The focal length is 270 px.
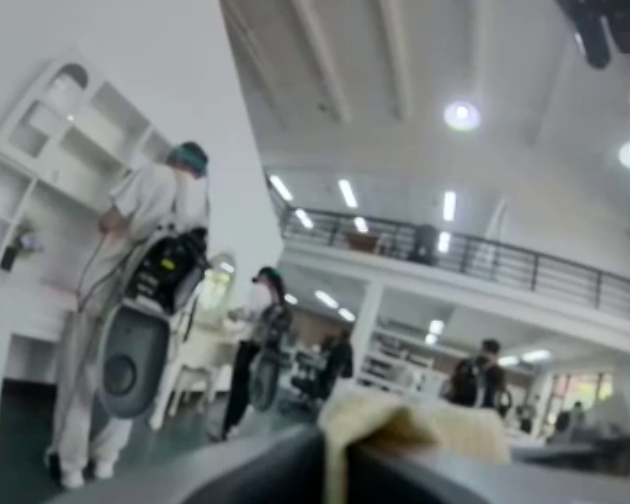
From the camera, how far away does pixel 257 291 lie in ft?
6.988

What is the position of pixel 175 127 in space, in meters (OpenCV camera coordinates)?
(-0.980, -0.905, 1.747)

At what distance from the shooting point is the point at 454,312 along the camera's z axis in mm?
4602

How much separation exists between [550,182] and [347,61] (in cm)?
455.5

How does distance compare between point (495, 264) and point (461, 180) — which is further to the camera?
point (461, 180)

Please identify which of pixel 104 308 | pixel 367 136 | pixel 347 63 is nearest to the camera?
pixel 104 308

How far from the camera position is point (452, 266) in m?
4.486

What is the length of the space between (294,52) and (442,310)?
5.810m

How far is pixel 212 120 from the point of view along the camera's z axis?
2043 millimetres

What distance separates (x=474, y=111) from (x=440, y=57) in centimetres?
139.3

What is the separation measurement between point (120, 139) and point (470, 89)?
5427mm

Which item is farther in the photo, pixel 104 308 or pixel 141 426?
pixel 141 426

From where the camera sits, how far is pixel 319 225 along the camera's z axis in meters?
5.874

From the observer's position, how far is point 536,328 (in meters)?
3.672

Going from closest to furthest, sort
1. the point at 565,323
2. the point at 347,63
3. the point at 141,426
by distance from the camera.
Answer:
the point at 141,426 < the point at 565,323 < the point at 347,63

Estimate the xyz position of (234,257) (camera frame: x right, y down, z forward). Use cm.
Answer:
(-78.9, 4.1, 256.7)

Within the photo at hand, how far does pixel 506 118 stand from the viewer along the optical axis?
169.81 inches

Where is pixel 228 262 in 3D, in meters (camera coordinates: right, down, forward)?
(-0.841, 0.092, 2.556)

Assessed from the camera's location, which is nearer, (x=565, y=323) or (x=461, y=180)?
(x=565, y=323)

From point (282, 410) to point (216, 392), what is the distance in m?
0.904

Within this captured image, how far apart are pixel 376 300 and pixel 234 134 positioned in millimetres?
3272

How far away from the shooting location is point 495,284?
3.628 meters

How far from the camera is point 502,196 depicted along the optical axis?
4.582m
